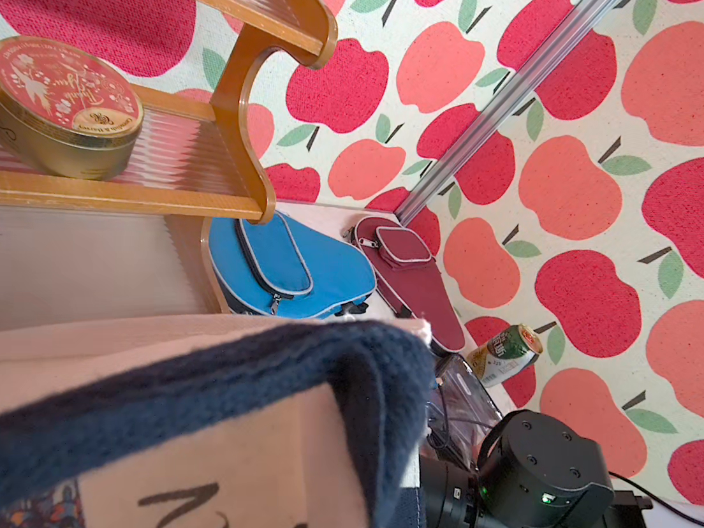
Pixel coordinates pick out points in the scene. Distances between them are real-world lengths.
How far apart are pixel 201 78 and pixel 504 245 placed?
2.071ft

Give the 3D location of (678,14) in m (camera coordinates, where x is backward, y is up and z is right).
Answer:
(-0.720, 0.343, 0.481)

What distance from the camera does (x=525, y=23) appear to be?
76.5cm

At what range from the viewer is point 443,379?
62.9 centimetres

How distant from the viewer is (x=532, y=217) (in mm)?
854

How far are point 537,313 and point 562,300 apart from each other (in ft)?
0.16

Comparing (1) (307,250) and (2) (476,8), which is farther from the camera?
(2) (476,8)

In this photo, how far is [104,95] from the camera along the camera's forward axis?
30.9 cm

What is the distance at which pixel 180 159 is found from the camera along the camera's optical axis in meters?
0.38

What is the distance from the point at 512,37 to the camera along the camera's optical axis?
77.9 centimetres

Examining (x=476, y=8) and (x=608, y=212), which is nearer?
(x=476, y=8)

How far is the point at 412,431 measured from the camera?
0.09 m

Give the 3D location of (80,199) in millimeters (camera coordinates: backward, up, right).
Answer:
(-284, 42, -189)

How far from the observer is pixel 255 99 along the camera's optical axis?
23.27 inches

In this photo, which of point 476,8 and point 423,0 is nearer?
point 423,0

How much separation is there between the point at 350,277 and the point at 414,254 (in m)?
0.19

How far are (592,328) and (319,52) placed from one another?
2.225ft
